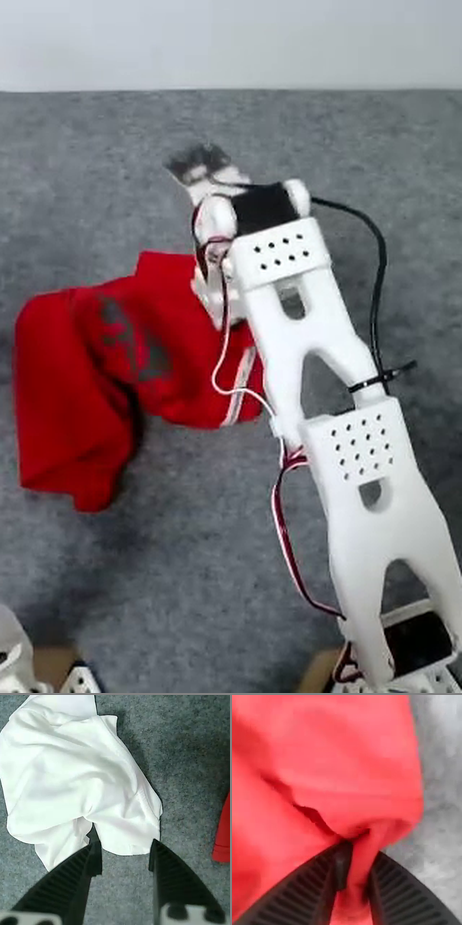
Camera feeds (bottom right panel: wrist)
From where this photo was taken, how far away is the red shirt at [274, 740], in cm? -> 12.5 cm
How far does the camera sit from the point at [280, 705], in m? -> 0.120 m
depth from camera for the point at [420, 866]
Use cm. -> 15.4 cm
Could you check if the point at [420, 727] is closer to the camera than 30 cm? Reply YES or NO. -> YES
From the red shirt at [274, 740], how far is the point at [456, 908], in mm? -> 125 mm
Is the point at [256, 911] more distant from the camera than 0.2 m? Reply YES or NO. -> NO
